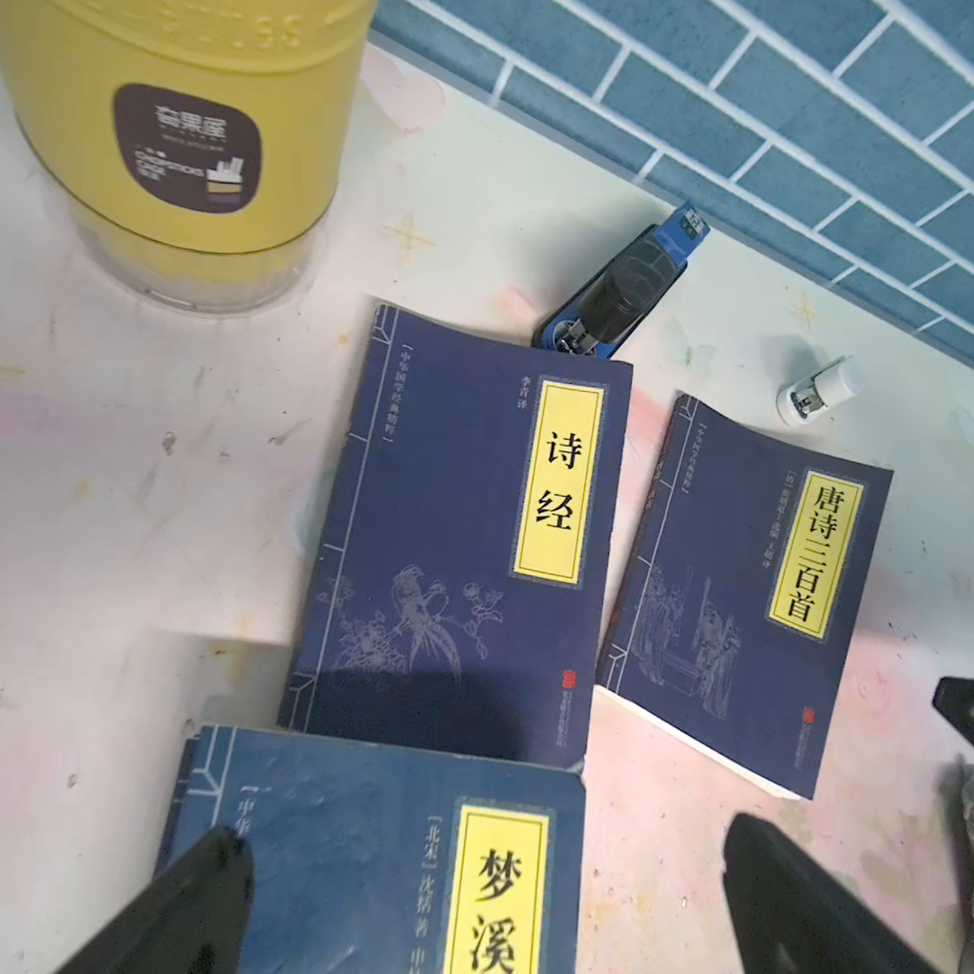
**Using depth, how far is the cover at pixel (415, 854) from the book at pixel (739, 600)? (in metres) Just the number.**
0.218

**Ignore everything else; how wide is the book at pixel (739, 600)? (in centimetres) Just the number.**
13.2

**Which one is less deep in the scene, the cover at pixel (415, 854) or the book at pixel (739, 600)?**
cover

